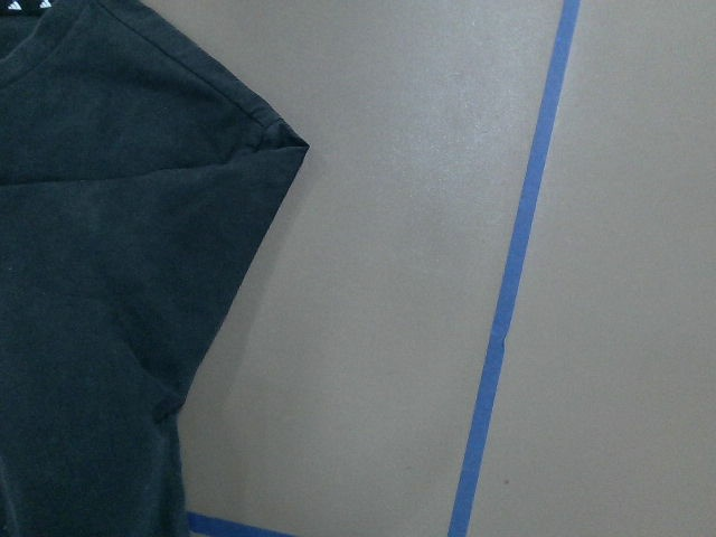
So how far away from us is the spot at pixel (68, 435) in this picture? Round it. Spell it out. Twenty-six centimetres
Check whether the distance from the camera to the spot at pixel (610, 330) is below 59 centimetres. Reply YES or NO. YES
Let me know whether the spot at pixel (580, 236) is farther from the camera than 70 centimetres. Reply YES or NO. NO
Need depth of the spot at pixel (72, 157) from the camera. Round it. Spell it out. Twenty-nine centimetres
How far is it from the spot at pixel (72, 157) over to the spot at pixel (657, 69)? Round it. Spell it out. Thirty-five centimetres
